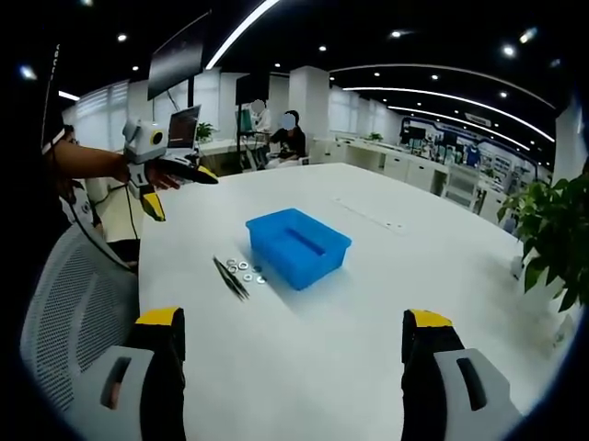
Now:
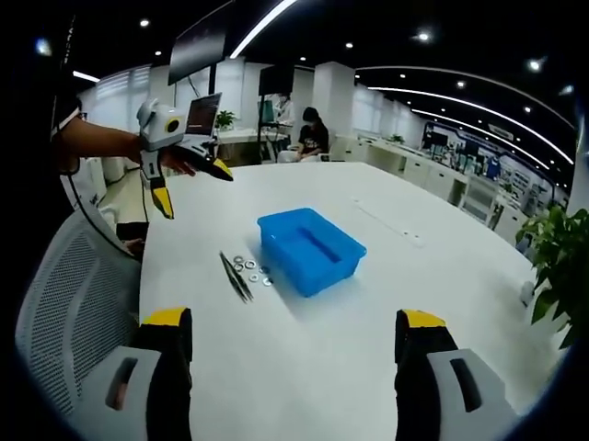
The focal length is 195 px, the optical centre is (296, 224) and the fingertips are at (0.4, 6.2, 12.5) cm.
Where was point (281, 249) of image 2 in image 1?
[270, 248]
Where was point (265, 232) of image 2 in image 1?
[254, 234]
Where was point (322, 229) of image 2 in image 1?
[308, 226]
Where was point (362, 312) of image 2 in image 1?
[353, 300]
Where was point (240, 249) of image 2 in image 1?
[232, 252]
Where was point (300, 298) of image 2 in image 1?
[292, 291]
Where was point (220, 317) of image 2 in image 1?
[218, 316]
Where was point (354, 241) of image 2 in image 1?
[339, 234]
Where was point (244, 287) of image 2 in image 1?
[239, 287]
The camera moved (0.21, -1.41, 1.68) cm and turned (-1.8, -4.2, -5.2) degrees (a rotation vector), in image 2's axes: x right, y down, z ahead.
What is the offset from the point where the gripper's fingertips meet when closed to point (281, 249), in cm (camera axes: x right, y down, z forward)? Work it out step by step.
Same point in image 1: (270, 248)
Lens distortion: small
With the camera's turn undone = (270, 248) rotated by (1.8, 4.2, 5.2) degrees = (283, 240)
Disparity in y = 240 - 249 = -9 px, too small to triangulate
Depth by eye ≈ 29.6 cm
Right of the camera = (x - centre x) · depth / focal length = (281 - 296) · 29.6 / 195 = -2.3 cm
Down from the camera = (y - centre y) · depth / focal length = (249 - 224) · 29.6 / 195 = 3.8 cm
From the fingertips = (right, down, depth) - fingertips = (-2.3, 3.8, 29.6) - (0.4, 6.2, 12.5) = (-2.7, -2.4, 17.1) cm
Between the fingers? no
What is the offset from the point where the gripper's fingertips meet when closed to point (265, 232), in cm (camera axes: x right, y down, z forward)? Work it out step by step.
Same point in image 1: (254, 234)
Lens distortion: small
With the camera's turn undone = (254, 234) rotated by (1.8, 4.2, 5.2) degrees = (268, 225)
Disparity in y = 225 - 232 = -7 px, too small to triangulate
Depth by eye ≈ 33.4 cm
Right of the camera = (x - centre x) · depth / focal length = (265 - 296) · 33.4 / 195 = -5.3 cm
Down from the camera = (y - centre y) · depth / focal length = (232 - 224) · 33.4 / 195 = 1.4 cm
From the fingertips = (right, down, depth) - fingertips = (-5.3, 1.4, 33.4) - (0.4, 6.2, 12.5) = (-5.7, -4.8, 20.9) cm
Between the fingers? no
